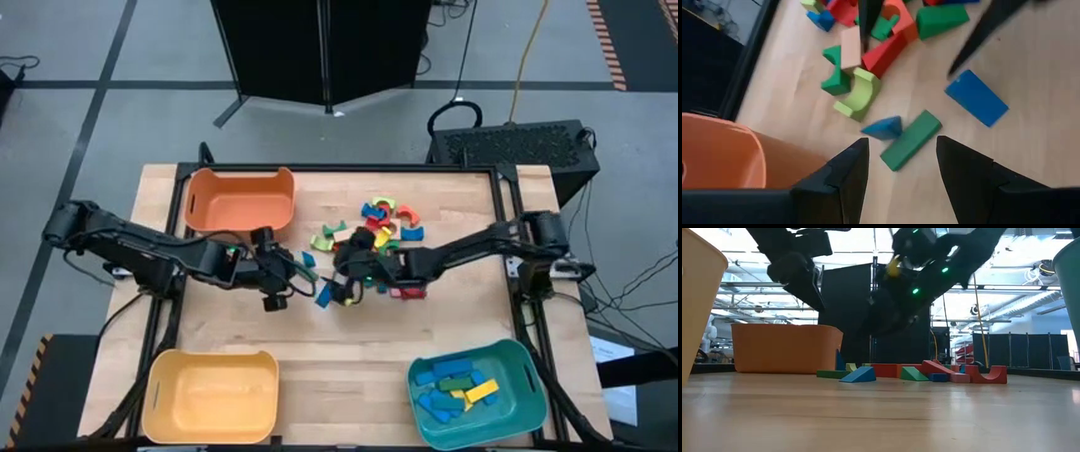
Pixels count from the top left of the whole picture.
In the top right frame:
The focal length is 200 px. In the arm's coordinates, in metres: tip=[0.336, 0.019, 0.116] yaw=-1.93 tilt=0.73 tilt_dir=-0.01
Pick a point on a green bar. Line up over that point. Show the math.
Green bar: pixel (910, 140)
Where the gripper would land: (925, 166)
Offset right in the picture ≈ -0.014 m
Offset up in the picture ≈ 0.028 m
Picture right, in the arm's axes = (cos(yaw), sin(yaw)) = (cos(-1.93), sin(-1.93)) = (-0.352, -0.936)
Picture up, in the arm's axes = (-sin(yaw), cos(yaw)) = (0.936, -0.352)
Move = offset right × picture right + offset up × picture up = -0.014 × (-0.352, -0.936) + 0.028 × (0.936, -0.352) = (0.031, 0.003) m
Goal = tip + move = (0.336, 0.019) + (0.031, 0.003) = (0.367, 0.022) m
Length of the move = √(0.031² + 0.003²) = 0.031 m
Lined up before moving (within 0.02 m)? 0.031 ≥ 0.02, so no
